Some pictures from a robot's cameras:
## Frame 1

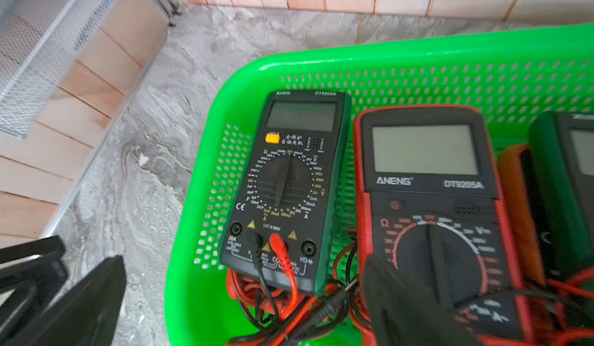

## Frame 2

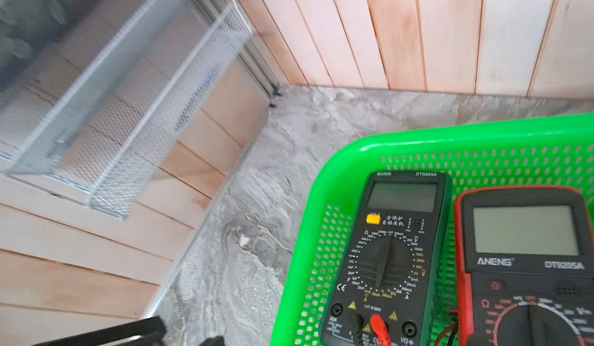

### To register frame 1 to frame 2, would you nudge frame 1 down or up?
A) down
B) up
A) down

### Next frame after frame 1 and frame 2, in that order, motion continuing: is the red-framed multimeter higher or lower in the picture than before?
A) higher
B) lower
B) lower

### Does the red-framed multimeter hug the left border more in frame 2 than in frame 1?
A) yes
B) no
B) no

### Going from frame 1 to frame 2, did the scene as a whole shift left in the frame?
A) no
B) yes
A) no

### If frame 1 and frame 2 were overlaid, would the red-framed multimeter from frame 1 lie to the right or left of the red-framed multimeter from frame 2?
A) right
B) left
B) left

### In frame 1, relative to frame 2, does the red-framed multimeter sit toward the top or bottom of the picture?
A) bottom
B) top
B) top

